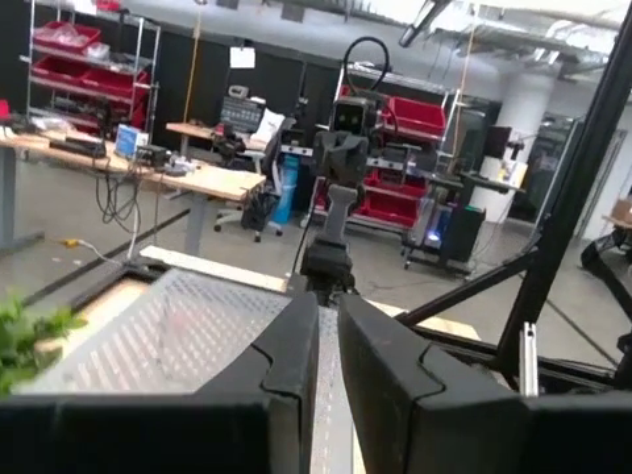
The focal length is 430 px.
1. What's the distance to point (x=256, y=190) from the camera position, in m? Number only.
2.332
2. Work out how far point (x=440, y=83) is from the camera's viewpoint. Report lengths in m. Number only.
4.715
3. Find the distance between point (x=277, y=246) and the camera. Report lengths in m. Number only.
3.784
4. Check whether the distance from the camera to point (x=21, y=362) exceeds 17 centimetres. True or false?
true
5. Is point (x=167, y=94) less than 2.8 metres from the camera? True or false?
false
